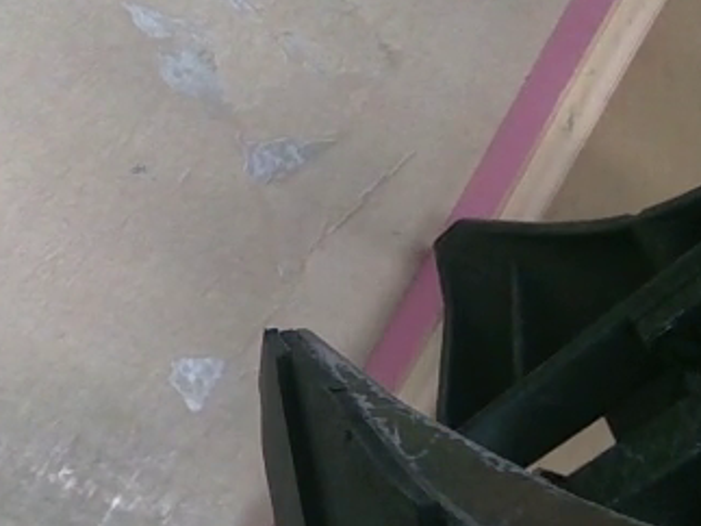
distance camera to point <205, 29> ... 25.8 centimetres.
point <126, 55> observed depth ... 25.0 centimetres.
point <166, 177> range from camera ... 26.3 centimetres.
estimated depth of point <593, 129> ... 31.8 centimetres.
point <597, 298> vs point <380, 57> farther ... Point <380, 57>.
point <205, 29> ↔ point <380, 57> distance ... 5.5 centimetres.
